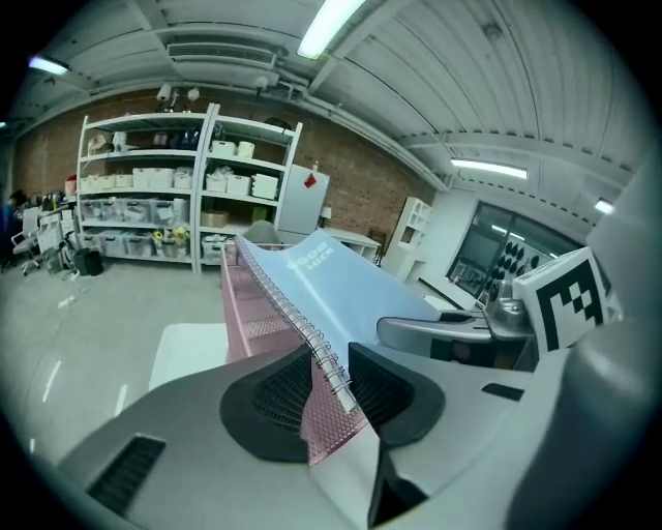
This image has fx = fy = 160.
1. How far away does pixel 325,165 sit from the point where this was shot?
7.7 feet
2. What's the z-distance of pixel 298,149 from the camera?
6.8 feet
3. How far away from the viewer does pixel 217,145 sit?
4.0 feet
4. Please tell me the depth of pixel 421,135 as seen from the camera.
6.6 feet
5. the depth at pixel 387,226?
11.2 feet
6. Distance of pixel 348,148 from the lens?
7.6 feet
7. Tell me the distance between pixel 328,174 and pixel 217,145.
5.6 feet
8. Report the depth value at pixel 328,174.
8.0 feet
